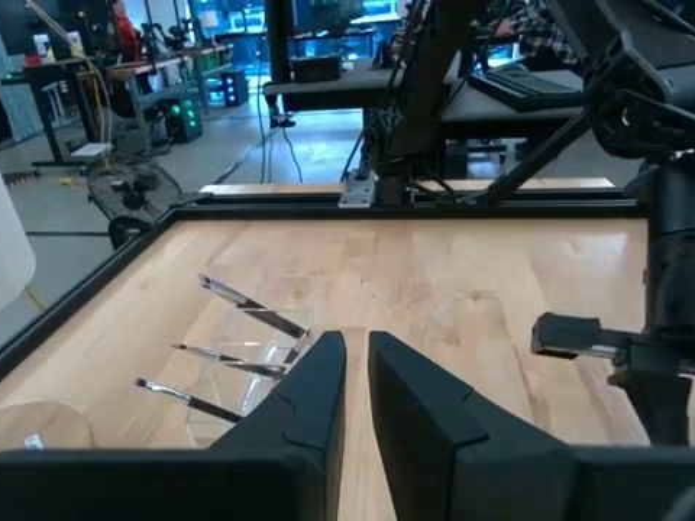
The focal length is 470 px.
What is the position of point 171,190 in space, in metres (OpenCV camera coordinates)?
(-0.997, -0.398, 2.582)

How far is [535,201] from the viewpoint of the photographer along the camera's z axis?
2.379 ft

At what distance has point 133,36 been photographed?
438.0 cm

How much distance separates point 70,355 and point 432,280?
41.0 cm

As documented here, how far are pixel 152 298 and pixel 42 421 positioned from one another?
0.233 m

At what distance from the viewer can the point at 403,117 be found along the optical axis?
0.642 metres

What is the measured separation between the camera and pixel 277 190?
0.849 meters

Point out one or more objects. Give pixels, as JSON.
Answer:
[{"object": "small clear tray", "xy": [252, 355]}]

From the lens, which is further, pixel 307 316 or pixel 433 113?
pixel 433 113

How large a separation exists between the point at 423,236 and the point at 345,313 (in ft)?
0.716

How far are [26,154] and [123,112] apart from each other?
1.048 m

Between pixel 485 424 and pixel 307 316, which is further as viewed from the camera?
pixel 307 316

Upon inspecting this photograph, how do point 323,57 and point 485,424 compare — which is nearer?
point 485,424

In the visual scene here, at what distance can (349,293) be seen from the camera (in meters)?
0.551

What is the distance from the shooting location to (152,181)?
2627 mm

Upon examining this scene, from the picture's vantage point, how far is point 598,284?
0.543 meters

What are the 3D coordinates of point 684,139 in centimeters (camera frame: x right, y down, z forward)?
(19.3, -7.0, 28.7)

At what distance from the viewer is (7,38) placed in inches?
145.51
